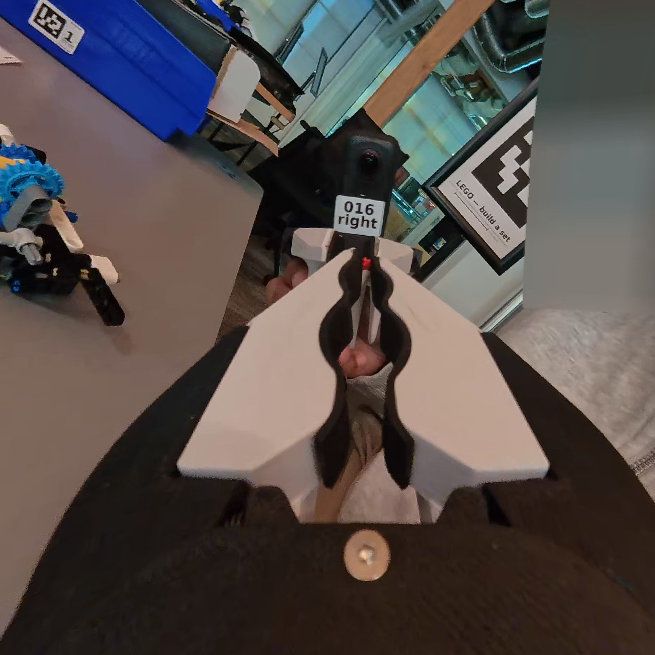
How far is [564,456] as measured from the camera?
6.4 cm

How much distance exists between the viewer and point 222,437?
7.4 cm

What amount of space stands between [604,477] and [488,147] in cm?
77.8

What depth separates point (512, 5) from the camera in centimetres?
295.1

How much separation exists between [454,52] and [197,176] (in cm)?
550.8

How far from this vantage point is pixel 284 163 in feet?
7.62

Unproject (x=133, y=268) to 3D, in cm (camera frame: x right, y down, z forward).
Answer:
(-12.4, -4.1, 26.6)

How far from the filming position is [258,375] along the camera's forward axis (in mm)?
85

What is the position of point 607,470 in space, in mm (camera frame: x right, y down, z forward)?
(47, 23, 62)

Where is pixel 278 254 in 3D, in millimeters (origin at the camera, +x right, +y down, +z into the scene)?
(-286, -474, 2399)

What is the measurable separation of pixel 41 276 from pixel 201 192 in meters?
0.28

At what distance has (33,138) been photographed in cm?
28.9

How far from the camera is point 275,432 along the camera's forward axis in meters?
0.07

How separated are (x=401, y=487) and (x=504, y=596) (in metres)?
0.03

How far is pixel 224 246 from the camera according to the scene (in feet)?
1.27

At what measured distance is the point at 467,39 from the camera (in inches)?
134.04

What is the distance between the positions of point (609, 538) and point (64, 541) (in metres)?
0.08
